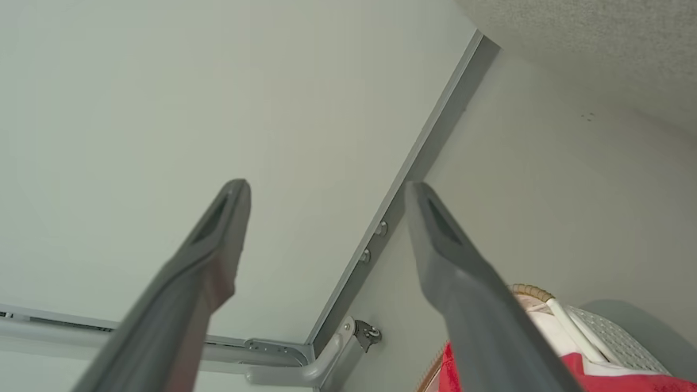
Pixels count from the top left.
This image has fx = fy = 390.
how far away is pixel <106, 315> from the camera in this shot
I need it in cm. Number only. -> 85.9
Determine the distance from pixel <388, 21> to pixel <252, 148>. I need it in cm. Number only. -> 34.0
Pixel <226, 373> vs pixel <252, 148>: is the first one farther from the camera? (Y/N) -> Y
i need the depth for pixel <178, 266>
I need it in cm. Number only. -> 7.9
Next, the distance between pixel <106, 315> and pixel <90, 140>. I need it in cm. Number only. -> 43.7
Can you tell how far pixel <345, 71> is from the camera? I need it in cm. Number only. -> 69.2
